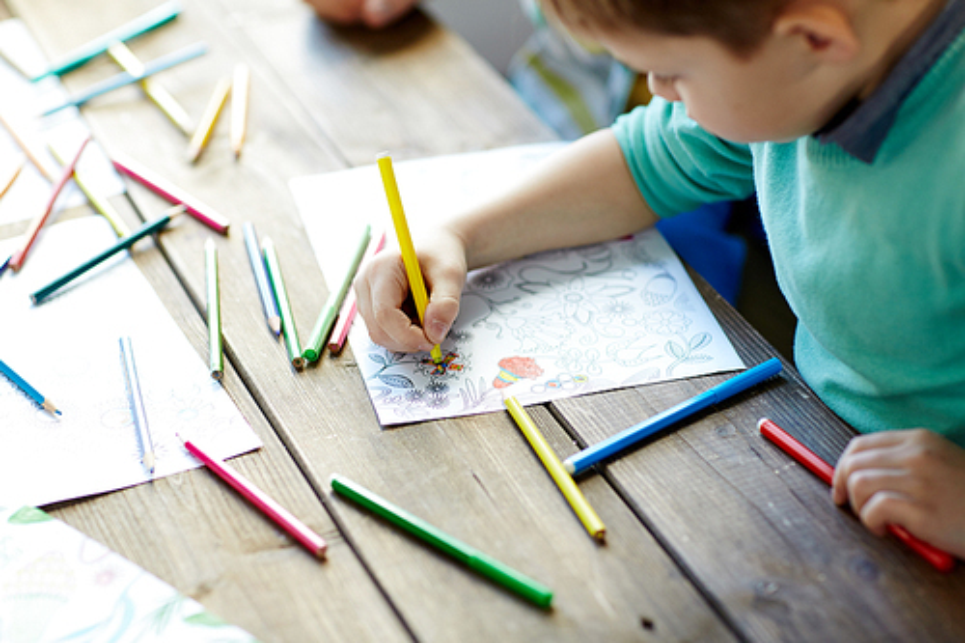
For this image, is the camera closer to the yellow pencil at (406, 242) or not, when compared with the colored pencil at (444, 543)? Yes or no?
No.
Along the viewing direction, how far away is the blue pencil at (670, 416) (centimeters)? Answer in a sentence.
The distance from the camera to the blue pencil at (670, 416) is 82.9 centimeters.
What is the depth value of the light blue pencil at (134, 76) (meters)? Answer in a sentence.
The light blue pencil at (134, 76) lies at roughly 1.179 meters from the camera.
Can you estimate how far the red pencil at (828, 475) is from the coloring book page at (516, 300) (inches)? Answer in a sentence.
A straight line from the coloring book page at (516, 300) to the red pencil at (828, 475) would be 10.4 inches long.
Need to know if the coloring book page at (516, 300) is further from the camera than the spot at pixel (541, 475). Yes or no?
Yes.
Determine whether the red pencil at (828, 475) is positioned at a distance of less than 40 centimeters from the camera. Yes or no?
No.
